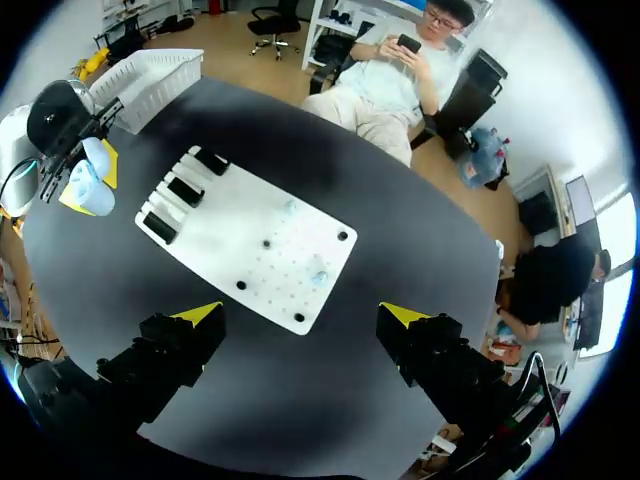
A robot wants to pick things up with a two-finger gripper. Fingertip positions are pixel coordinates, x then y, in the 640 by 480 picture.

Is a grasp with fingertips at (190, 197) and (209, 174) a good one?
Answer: No

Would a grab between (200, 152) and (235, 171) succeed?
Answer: Yes

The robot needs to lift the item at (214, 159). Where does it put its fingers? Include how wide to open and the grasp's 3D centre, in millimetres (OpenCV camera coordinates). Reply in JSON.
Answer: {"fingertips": [[204, 175], [223, 154]], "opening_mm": 45, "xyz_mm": [-140, -101, 281]}

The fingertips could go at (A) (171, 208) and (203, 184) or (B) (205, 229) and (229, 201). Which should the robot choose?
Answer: A

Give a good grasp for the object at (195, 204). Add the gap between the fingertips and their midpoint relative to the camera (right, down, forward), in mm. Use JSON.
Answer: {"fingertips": [[181, 209], [199, 185]], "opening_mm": 43, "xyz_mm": [-164, -50, 259]}

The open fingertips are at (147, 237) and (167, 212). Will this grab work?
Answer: Yes

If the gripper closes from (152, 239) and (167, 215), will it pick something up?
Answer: Yes

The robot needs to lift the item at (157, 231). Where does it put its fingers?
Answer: [[155, 242], [172, 217]]

